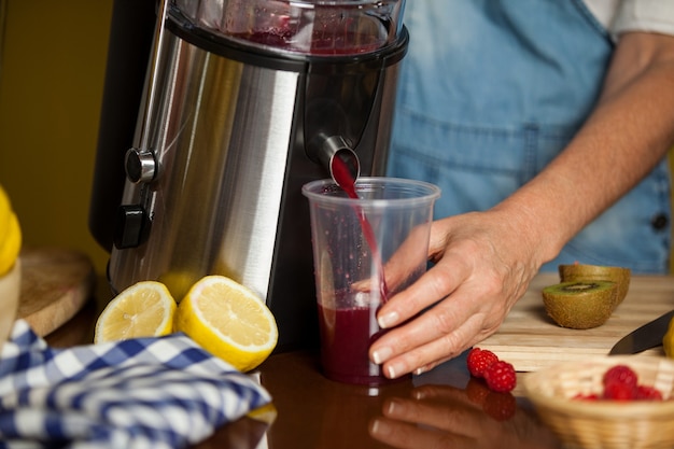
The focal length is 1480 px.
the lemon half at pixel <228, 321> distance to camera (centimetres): 99.0
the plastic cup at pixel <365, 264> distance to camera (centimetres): 97.6
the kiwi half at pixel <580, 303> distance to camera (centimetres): 108.9
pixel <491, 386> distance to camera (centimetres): 98.2
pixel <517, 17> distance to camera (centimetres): 135.6
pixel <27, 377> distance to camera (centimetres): 89.2
